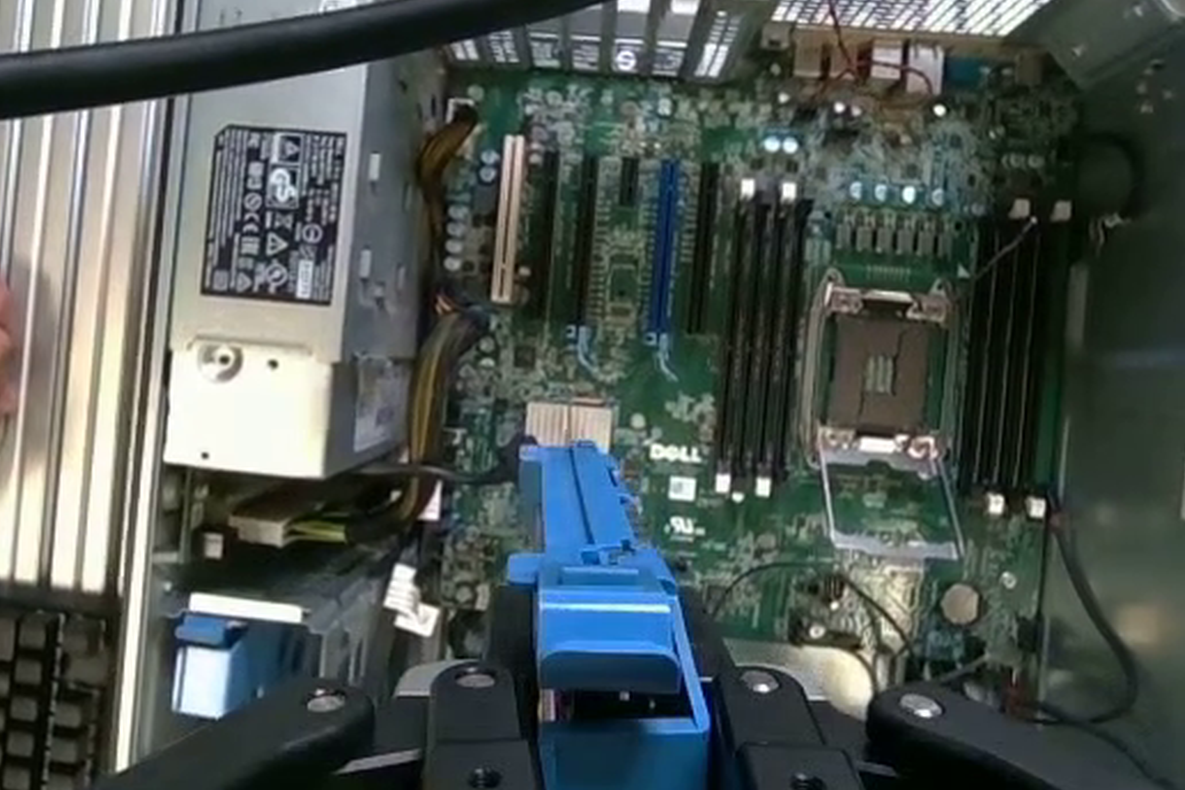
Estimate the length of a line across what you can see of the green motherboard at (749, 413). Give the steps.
True size ≈ 29.3 cm
Edge pixels: (739, 633), (766, 76)
Size in the image = √((766 − 739)² + (633 − 76)²) = 558 px
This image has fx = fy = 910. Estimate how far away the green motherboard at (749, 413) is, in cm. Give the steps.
Distance from the camera = focal length × true size ÷ size in the image = 910 × 29.3 ÷ 558 = 47.8 cm
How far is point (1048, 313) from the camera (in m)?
0.46
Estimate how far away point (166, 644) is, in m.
0.37
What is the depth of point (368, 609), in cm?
41.5
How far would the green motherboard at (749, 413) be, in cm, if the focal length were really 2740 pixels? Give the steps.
Distance from the camera = focal length × true size ÷ size in the image = 2740 × 29.3 ÷ 558 = 143.9 cm
